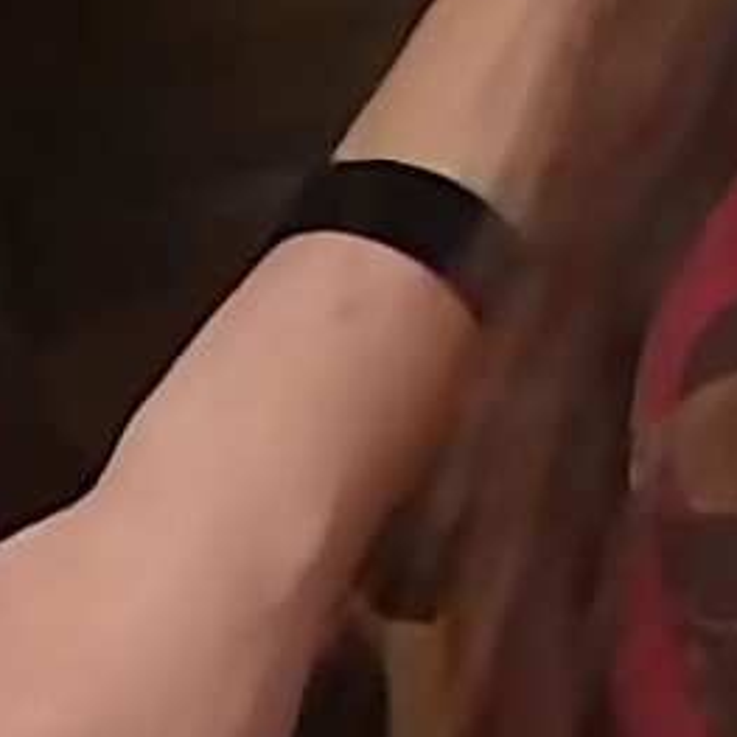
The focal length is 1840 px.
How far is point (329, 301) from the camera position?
1.213 ft

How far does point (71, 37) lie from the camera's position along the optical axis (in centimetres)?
65.6

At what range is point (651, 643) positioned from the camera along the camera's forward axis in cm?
36.6

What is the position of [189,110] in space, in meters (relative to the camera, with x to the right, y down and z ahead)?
(-0.071, -0.102, 0.722)

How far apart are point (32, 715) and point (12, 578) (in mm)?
32

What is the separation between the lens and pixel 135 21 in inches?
25.66

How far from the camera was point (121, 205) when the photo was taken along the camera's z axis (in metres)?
0.78

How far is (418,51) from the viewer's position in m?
0.45

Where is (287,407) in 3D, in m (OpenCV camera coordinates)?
(-0.016, 0.007, 0.355)

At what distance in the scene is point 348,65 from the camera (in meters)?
0.71

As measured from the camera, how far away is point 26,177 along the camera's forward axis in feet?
2.46

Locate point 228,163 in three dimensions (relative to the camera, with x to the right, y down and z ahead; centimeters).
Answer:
(-5.9, -8.6, 77.2)

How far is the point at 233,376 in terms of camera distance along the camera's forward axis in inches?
14.42
